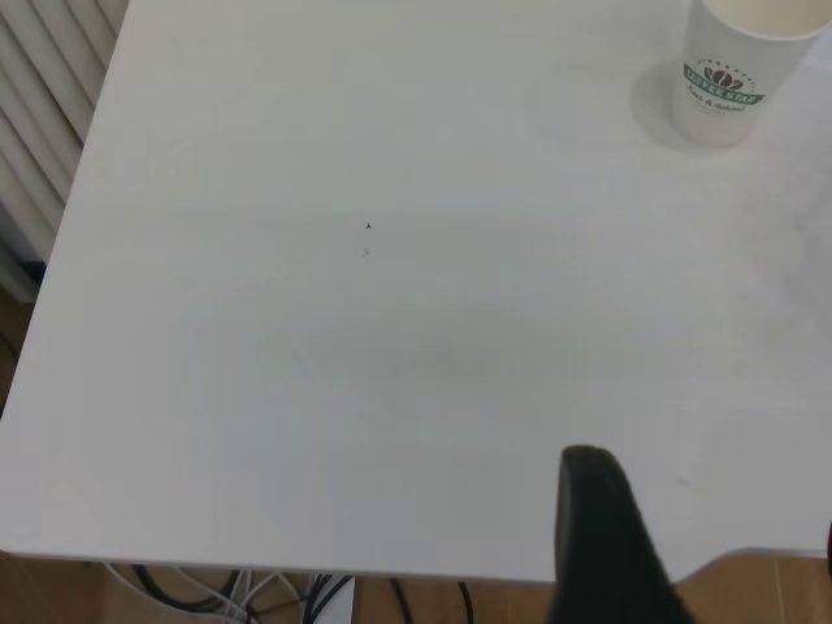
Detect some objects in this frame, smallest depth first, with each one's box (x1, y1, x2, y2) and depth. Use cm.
white paper cup: [671, 0, 832, 147]; 49.7 cm
white radiator: [0, 0, 129, 261]; 80.5 cm
black cable: [133, 564, 240, 614]; 141.3 cm

